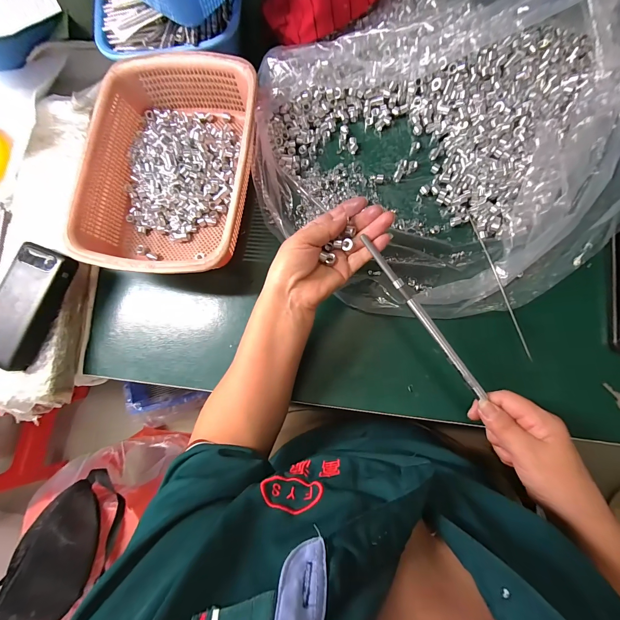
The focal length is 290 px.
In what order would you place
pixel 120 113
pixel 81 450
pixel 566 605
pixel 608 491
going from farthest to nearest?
pixel 81 450 → pixel 608 491 → pixel 120 113 → pixel 566 605

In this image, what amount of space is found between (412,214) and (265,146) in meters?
0.23

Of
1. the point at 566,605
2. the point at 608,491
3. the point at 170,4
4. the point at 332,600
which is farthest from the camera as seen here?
the point at 608,491

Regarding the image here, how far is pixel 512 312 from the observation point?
34.7 cm

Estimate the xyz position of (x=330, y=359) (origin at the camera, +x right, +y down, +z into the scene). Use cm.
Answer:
(2.5, 6.3, 37.2)

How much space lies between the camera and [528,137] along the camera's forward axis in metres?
0.37

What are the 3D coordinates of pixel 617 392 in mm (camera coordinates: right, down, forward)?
(356, 96, 339)

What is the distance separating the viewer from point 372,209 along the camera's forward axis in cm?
31.4

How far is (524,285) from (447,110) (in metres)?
0.26

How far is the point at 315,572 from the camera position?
0.15 m

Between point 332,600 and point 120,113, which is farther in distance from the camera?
point 120,113

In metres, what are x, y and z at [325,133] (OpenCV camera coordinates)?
(0.023, -0.255, 0.424)

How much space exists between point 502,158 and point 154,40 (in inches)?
19.34

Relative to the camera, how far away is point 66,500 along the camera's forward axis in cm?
59.9

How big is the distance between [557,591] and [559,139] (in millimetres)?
446

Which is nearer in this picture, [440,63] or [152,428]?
[440,63]

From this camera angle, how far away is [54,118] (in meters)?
0.43

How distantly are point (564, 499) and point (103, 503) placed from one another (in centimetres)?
78.4

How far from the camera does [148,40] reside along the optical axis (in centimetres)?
39.7

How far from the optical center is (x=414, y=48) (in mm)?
390

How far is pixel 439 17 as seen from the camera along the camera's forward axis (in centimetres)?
37.4

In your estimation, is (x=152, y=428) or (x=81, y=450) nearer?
(x=152, y=428)

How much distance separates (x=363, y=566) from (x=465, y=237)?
1.211 feet
